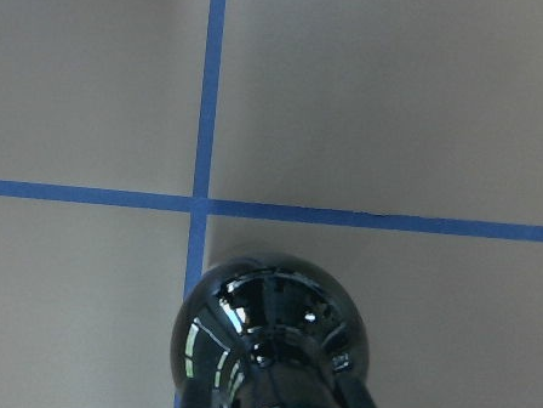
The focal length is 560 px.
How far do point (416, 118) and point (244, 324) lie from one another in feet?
0.731

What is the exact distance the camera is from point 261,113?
1.163 ft

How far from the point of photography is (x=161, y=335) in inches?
13.74

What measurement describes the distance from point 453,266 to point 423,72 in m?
0.123

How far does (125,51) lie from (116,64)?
10 millimetres

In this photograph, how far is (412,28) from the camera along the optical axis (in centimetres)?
36.0

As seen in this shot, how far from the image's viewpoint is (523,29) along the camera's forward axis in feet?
1.196

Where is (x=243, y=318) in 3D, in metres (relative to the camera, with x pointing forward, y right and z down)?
(0.186, -0.010, 0.038)

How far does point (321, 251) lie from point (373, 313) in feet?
0.166

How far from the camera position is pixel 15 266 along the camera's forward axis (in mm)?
344

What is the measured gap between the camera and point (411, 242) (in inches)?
14.13

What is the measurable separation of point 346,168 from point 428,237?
0.067 m

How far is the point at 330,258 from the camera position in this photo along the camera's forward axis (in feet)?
1.168

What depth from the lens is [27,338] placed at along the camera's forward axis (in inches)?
13.54

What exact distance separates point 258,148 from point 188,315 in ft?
0.555

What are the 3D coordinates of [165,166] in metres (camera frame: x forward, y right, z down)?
(0.350, -0.067, -0.023)

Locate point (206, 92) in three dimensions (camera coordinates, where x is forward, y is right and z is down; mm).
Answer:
(352, -41, -70)

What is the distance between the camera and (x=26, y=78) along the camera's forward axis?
13.61 inches
